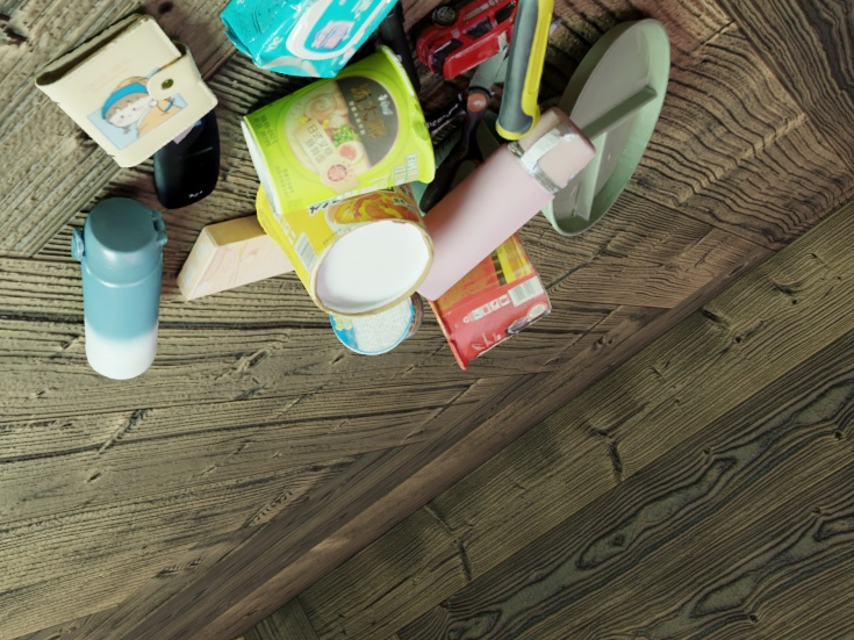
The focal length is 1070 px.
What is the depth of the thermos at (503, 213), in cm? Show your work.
Opposite edges: (417, 292), (587, 139)
Physical span across the line of sight ~ 20.1 cm
Apparent span = sqrt((587 - 417)**2 + (292 - 139)**2) = 229 px
Distance = focal length * physical span / apparent span = 1070 * 20.1 / 229 = 93.9 cm
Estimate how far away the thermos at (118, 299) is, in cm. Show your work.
Opposite edges: (125, 197), (108, 378)
Physical span across the line of sight ~ 14.9 cm
Apparent span = sqrt((125 - 108)**2 + (378 - 197)**2) = 182 px
Distance = focal length * physical span / apparent span = 1070 * 14.9 / 182 = 87.6 cm
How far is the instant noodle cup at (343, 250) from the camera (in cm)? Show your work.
Opposite edges: (267, 234), (429, 235)
Physical span across the line of sight ~ 13.6 cm
Apparent span = sqrt((429 - 267)**2 + (235 - 234)**2) = 162 px
Distance = focal length * physical span / apparent span = 1070 * 13.6 / 162 = 89.8 cm
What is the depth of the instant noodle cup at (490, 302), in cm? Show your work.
Opposite edges: (443, 332), (535, 270)
Physical span across the line of sight ~ 11.3 cm
Apparent span = sqrt((535 - 443)**2 + (332 - 270)**2) = 111 px
Distance = focal length * physical span / apparent span = 1070 * 11.3 / 111 = 108.9 cm
